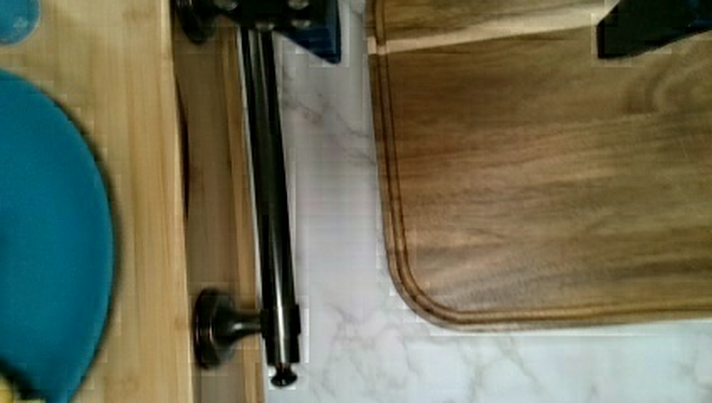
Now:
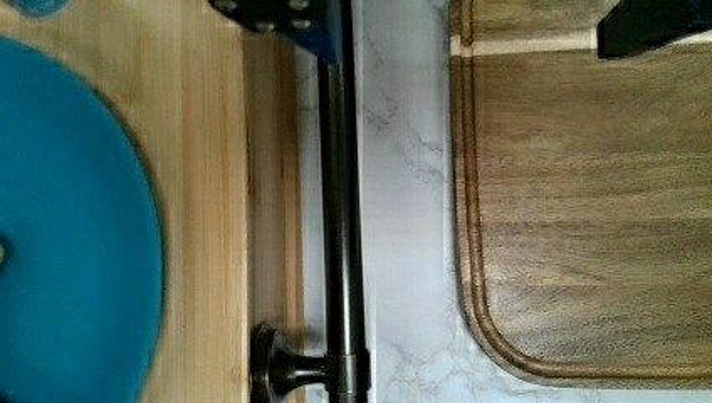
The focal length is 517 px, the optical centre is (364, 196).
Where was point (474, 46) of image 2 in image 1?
[387, 44]
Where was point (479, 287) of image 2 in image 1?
[402, 252]
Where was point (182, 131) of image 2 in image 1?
[126, 130]
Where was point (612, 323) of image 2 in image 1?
[514, 274]
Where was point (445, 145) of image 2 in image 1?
[371, 132]
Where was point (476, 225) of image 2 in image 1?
[397, 199]
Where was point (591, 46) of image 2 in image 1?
[485, 37]
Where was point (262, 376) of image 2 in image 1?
[206, 330]
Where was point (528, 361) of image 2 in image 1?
[445, 312]
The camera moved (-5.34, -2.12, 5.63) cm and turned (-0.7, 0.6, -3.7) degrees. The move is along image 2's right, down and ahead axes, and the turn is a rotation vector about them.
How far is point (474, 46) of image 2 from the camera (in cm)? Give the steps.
Same point in image 1: (387, 44)
Lens distortion: small
With the camera's turn undone = (387, 44) rotated by (0.7, -0.6, 3.7) degrees = (392, 39)
Parallax in x = 392 - 474 = -82 px
Pixels from centre = 392 - 364 = 28 px
Depth = (focal length * move right - pixels from centre * move ahead) / parallax = (517 * (-5.34) - 28 * 5.63) / (-82) = (-2760.78 - 157.64) / (-82) = -2918.42 / (-82) = 35.6 cm
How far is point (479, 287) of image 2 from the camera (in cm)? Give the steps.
Same point in image 1: (402, 252)
Lens distortion: small
With the camera's turn undone = (402, 252) rotated by (0.7, -0.6, 3.7) degrees = (393, 248)
Parallax in x = 393 - 479 = -86 px
Pixels from centre = 393 - 364 = 29 px
Depth = (focal length * move right - pixels from centre * move ahead) / parallax = (517 * (-5.34) - 29 * 5.63) / (-86) = (-2760.78 - 163.27) / (-86) = -2924.05 / (-86) = 34.0 cm
